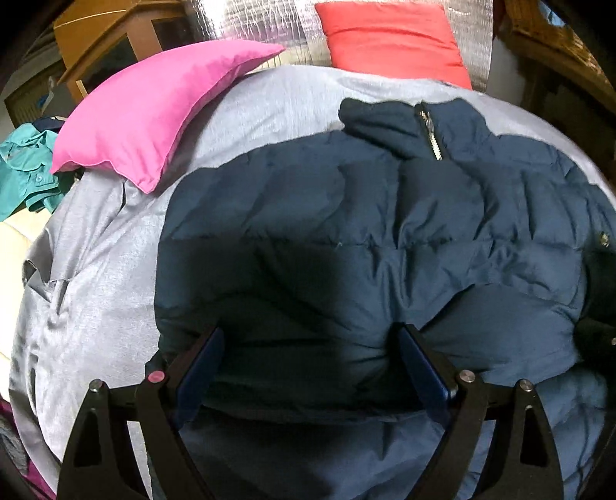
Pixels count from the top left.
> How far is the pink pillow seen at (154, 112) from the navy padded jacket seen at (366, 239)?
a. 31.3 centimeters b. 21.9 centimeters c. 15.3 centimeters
a
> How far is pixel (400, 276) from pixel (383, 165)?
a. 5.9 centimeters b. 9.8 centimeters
b
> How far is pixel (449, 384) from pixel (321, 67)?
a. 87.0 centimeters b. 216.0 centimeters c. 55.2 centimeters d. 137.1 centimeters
c
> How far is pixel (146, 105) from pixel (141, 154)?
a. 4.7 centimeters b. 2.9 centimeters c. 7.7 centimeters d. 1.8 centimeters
c
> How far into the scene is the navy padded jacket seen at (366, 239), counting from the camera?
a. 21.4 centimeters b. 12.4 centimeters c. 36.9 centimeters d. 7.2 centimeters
b
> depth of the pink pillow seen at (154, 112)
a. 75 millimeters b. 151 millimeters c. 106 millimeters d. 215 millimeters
d
